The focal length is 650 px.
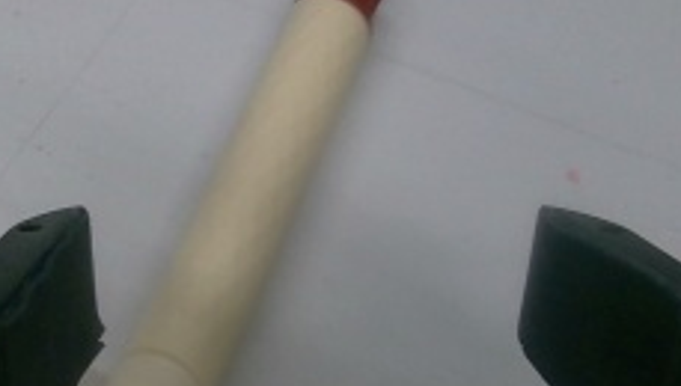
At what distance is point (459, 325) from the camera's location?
0.157m

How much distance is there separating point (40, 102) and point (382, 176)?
0.305 feet

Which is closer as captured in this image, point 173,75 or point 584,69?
point 173,75

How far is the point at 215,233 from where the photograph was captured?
15.0 cm

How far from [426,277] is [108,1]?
121 millimetres

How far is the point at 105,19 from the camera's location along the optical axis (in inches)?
7.22

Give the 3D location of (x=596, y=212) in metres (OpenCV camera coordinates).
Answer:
(0.067, 0.005, 0.182)

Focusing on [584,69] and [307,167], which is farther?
[584,69]

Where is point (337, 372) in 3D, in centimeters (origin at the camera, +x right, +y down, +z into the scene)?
(-0.1, 4.0, 14.4)

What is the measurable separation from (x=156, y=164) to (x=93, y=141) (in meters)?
0.018

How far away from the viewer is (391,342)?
0.495 feet

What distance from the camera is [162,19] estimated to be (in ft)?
0.615

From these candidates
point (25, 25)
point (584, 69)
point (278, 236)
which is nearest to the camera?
point (278, 236)

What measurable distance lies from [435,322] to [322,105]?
0.205 ft

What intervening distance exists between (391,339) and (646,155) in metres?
0.098

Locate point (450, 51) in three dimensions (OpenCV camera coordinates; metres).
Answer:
(0.032, -0.042, 0.203)

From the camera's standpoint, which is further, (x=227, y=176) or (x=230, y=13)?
(x=230, y=13)

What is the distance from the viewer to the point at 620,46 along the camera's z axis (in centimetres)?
21.8

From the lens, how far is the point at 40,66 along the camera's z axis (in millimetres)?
171

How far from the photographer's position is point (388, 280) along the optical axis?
15.9 cm

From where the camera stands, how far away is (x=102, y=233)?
15.0cm

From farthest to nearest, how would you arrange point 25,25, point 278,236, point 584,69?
point 584,69 → point 25,25 → point 278,236
